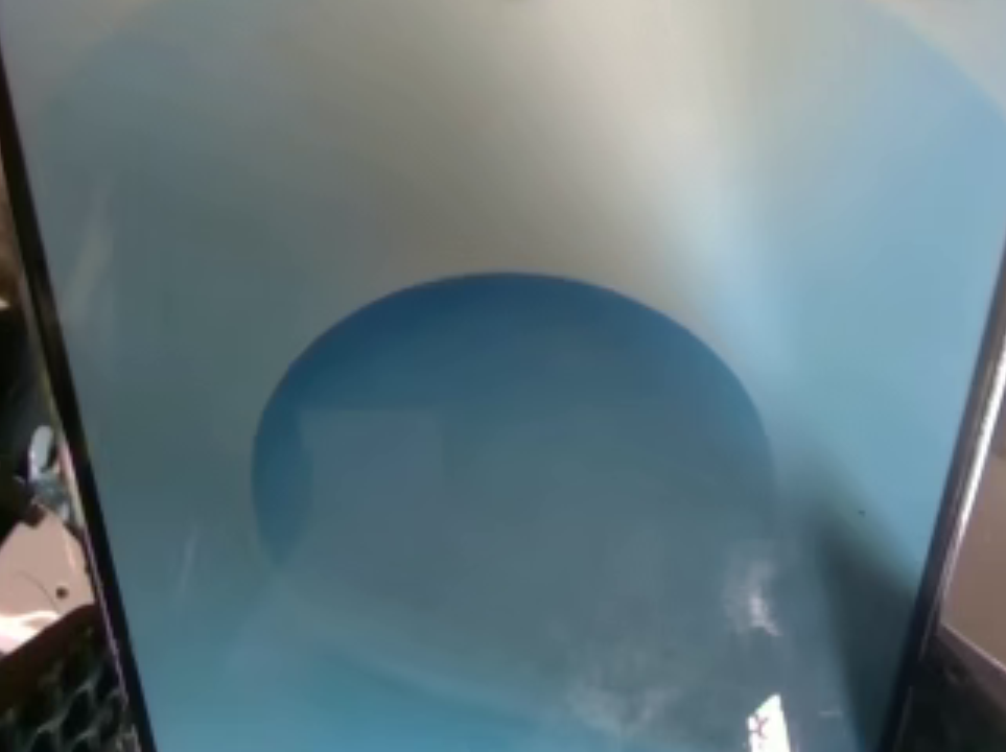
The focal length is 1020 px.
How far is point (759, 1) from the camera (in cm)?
6.3
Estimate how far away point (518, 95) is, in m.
0.066
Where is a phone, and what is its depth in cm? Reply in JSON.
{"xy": [531, 167], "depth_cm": 6.8}
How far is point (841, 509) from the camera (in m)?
0.078
